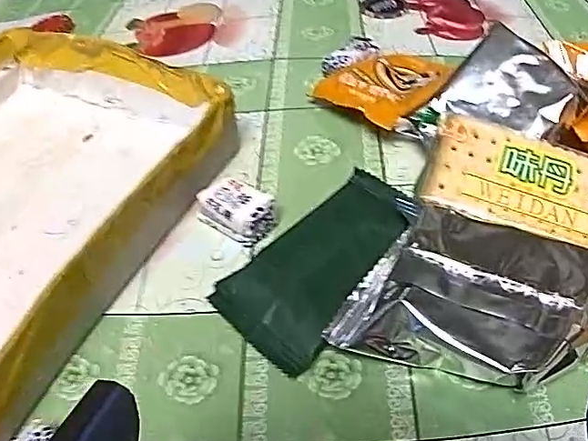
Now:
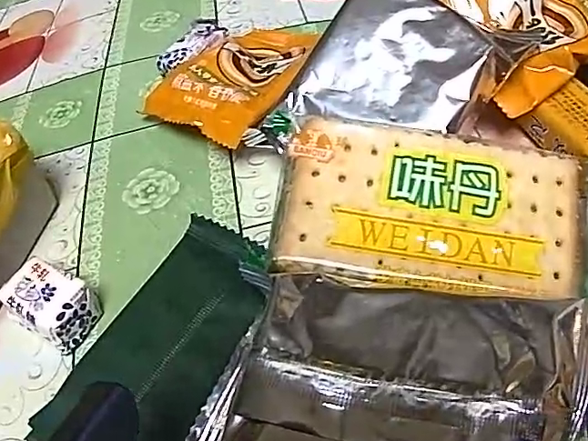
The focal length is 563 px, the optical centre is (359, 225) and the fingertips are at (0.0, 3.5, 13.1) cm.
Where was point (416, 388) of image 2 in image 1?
[509, 281]
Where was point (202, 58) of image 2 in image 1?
[362, 65]
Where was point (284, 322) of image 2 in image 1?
[428, 231]
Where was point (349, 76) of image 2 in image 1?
[477, 94]
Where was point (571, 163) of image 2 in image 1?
out of view
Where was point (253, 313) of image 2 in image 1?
[400, 229]
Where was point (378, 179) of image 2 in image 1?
[494, 159]
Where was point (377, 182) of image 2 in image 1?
[493, 160]
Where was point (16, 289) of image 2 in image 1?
[216, 193]
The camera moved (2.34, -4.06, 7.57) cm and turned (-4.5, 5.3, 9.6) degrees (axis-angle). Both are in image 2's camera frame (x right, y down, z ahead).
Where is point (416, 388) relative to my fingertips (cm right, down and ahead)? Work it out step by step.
Same point in image 1: (509, 281)
Lens distortion: small
Without the rotation = (509, 281) rotated by (4.5, -5.3, -9.6) degrees = (458, 215)
Disparity in y = 215 − 388 = -173 px
Pixels from centre = 215 − 225 = -10 px
Depth = (focal length × move down − pixels from centre × move ahead) / disparity = (563 × (-4.06) − (-10) × 7.57) / (-173) = (-2285.78 − (-75.7)) / (-173) = -2210.08 / (-173) = 12.8 cm
Right of the camera = (x − centre x) × depth / focal length = (416 − 359) × 12.8 / 563 = 1.3 cm
Down from the camera = (y − centre y) × depth / focal length = (388 − 225) × 12.8 / 563 = 3.7 cm
From the fingertips = (right, down, depth) − fingertips = (1.3, 3.7, 12.8) − (0.0, 3.5, 13.1) = (1.3, 0.2, -0.3) cm
Between the fingers? yes
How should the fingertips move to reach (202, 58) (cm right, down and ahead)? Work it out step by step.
Same point in image 1: (362, 65)
Lens distortion: too large to triangulate
Estimated depth ≈ 22.7 cm
Right of the camera ≈ -6.7 cm
Down from the camera ≈ -7.2 cm
From the fingertips = (right, down, depth) − fingertips = (-6.7, -7.2, 22.7) − (0.0, 3.5, 13.1) = (-6.7, -10.7, 9.6) cm
Between the fingers? no
